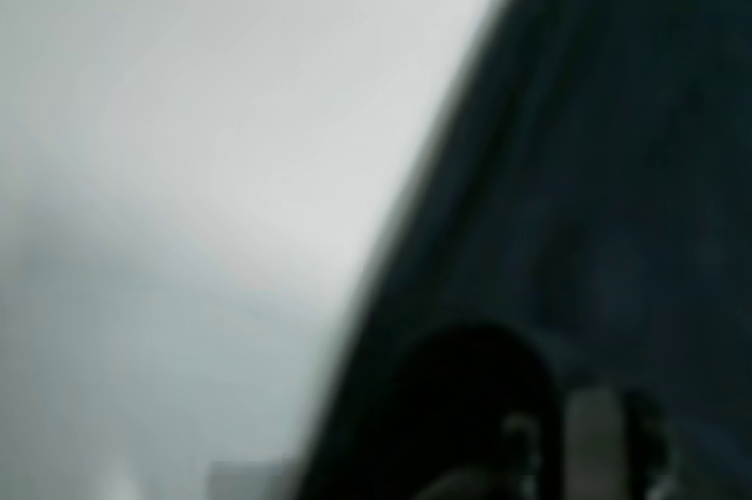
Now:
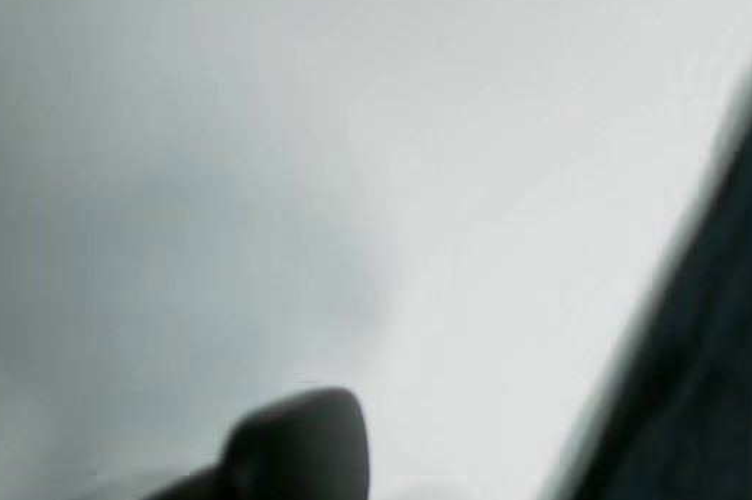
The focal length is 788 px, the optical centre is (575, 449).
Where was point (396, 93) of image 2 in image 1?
out of view
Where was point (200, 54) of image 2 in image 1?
out of view
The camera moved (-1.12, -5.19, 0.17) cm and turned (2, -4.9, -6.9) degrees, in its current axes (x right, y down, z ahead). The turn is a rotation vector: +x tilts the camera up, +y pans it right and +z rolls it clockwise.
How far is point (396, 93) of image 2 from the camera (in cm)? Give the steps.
In image 1: out of view, so can't triangulate
Depth by eye ≈ 19.2 cm
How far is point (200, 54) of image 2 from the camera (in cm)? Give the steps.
In image 1: out of view, so can't triangulate
Depth by eye ≈ 17.3 cm
